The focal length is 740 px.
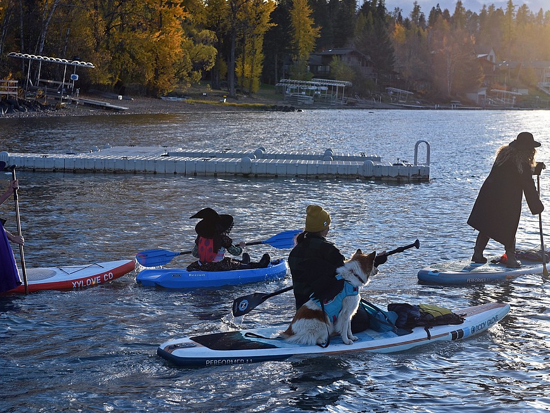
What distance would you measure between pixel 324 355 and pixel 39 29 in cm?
6291

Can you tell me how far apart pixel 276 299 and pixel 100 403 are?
463cm

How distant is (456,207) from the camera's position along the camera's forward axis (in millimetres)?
22067

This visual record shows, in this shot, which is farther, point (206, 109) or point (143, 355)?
point (206, 109)

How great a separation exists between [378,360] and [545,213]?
1379cm

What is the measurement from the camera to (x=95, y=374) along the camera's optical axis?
337 inches

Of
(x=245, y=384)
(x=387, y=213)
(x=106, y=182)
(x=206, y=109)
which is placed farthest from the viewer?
(x=206, y=109)

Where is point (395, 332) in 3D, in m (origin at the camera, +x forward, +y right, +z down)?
(9.54, 1.54, 1.61)

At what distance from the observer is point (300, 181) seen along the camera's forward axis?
26.8 metres

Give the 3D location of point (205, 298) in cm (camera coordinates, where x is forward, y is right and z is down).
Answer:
(1171, -111, 146)

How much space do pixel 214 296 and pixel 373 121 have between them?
65.5 meters

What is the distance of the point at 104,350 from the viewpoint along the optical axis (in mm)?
9251

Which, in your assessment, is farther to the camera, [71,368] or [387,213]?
[387,213]

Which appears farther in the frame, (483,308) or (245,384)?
(483,308)

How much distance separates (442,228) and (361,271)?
35.7ft

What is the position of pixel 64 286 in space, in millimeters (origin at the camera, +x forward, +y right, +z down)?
(11739, -3391, 1290)

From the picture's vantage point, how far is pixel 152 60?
72.2m

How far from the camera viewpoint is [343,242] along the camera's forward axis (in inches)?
642

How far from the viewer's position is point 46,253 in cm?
1427

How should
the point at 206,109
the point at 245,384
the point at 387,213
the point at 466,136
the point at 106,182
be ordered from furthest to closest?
the point at 206,109 > the point at 466,136 > the point at 106,182 > the point at 387,213 > the point at 245,384

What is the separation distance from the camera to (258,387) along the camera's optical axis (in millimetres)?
8411

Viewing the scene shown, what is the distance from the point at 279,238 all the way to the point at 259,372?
4.54m

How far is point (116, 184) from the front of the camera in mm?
24421
